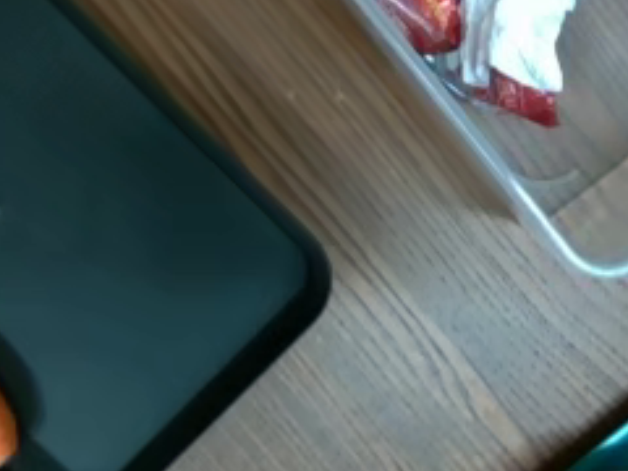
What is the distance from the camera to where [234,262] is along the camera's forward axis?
15.20 inches

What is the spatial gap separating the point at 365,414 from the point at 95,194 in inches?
6.21

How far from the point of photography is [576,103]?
384mm

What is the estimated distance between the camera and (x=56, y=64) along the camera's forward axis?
37.9cm

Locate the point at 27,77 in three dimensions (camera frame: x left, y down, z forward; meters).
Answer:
(0.126, -0.069, 0.380)

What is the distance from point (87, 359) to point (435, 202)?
17.4 centimetres

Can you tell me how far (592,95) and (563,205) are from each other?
5.1 cm

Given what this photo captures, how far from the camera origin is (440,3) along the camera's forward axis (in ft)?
1.188

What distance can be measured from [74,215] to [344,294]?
0.126 meters

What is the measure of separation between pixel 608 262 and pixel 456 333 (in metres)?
0.110

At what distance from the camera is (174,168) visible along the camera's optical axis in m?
0.383

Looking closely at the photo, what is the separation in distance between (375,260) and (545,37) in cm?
12.2

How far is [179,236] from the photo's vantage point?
15.16 inches

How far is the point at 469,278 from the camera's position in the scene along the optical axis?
1.275 feet

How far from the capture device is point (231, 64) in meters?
0.383

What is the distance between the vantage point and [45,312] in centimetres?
38.7

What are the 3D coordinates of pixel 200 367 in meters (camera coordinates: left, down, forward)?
(0.052, 0.061, 0.389)

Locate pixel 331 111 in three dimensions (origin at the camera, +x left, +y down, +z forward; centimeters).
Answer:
(-0.8, -5.6, 38.4)
